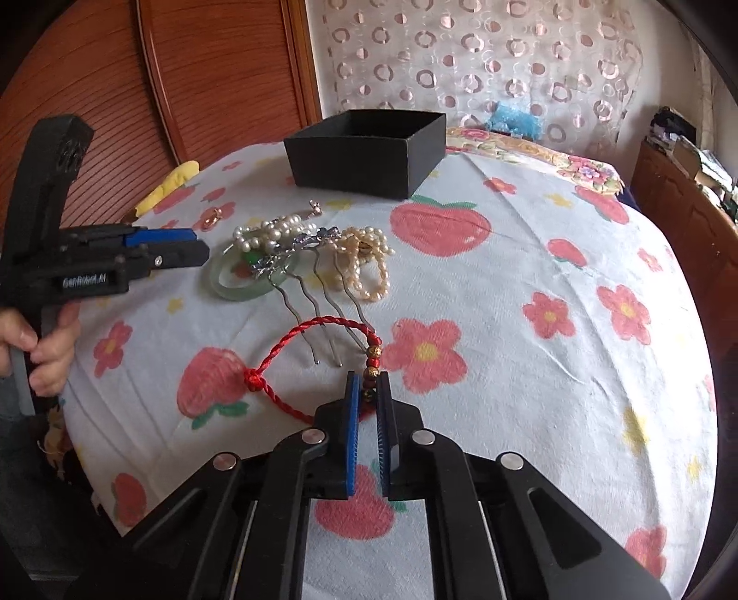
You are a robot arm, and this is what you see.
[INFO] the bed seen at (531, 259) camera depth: 6.9 in
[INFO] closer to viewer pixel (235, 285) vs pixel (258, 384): Pixel (258, 384)
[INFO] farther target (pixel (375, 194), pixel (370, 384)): Pixel (375, 194)
